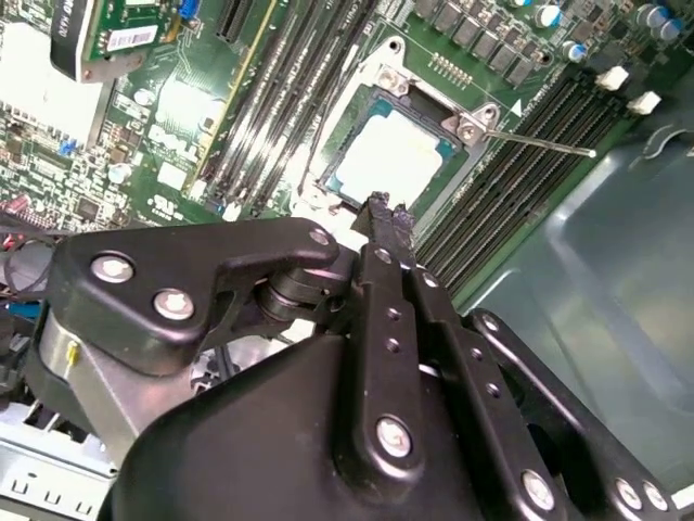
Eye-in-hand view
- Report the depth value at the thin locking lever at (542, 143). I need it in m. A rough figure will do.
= 0.17
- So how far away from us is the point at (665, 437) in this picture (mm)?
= 131
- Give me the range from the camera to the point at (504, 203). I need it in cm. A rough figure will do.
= 23
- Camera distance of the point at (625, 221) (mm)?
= 190
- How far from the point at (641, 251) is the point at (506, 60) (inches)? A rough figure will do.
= 4
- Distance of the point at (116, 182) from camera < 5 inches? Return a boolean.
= False
